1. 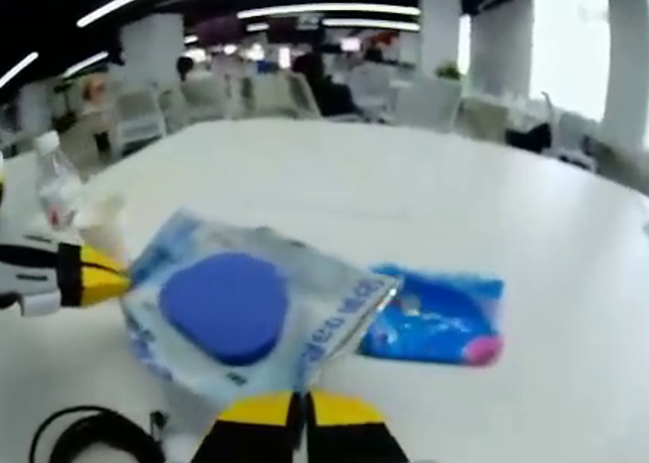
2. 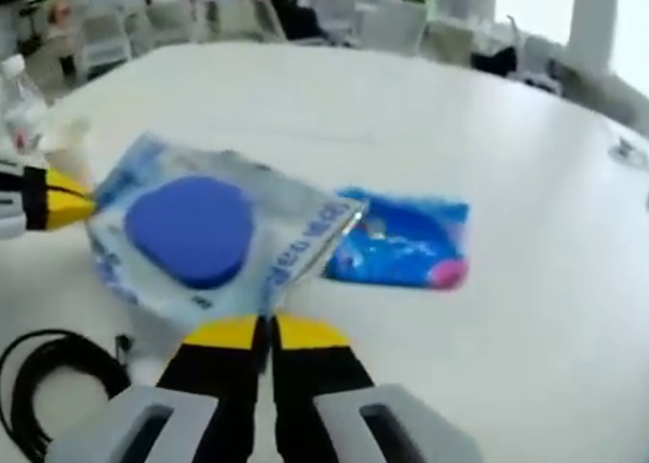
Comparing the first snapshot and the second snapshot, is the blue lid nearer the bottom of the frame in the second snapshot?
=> no
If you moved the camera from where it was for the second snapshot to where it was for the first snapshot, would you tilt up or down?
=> up
